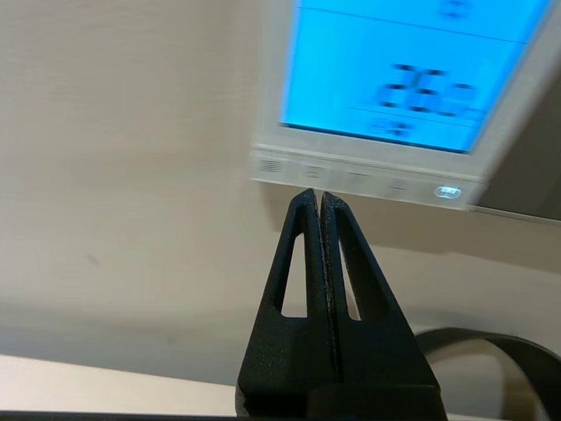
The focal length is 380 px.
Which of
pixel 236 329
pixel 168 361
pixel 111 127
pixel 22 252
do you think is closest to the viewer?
pixel 111 127

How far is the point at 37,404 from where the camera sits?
0.239 m

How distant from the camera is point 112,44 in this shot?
5.17 inches

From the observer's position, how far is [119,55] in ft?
0.440

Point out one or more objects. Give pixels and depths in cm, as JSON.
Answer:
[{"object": "panel", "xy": [498, 117], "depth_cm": 11.8}]

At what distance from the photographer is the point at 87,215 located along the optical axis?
19.2 centimetres

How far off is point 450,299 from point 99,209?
19.4cm

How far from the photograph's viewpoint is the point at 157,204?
0.182 metres

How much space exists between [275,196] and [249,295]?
0.082 meters

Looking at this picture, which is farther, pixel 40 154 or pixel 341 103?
pixel 40 154

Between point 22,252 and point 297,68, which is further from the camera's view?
point 22,252

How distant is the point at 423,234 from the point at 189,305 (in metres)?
0.148

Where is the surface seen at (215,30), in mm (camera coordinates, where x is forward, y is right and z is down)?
(125, -21, -59)

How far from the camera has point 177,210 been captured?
0.183 meters

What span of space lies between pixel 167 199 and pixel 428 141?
0.382 feet

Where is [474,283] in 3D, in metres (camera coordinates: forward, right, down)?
(0.200, 0.104, 0.039)

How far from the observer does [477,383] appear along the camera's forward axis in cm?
27.7

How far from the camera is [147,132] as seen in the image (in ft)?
0.507
